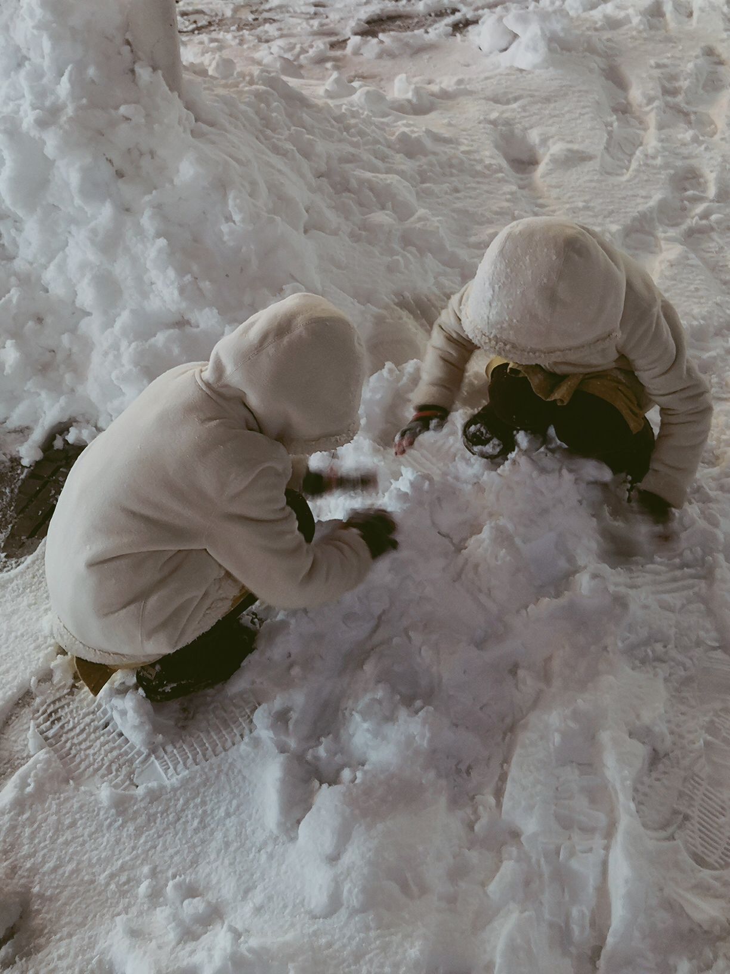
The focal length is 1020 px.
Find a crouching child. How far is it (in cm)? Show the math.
Location: (209, 505)
Endpoints: (87, 683), (341, 312)
Size in the image = sqrt((341 - 87)**2 + (683 - 312)**2) = 450 px
True size ~ 68.0 cm
Depth = focal length * true size / size in the image = 1020 * 68.0 / 450 = 154.1 cm
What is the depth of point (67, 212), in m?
2.11
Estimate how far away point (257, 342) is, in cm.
148.2
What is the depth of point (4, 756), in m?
1.75
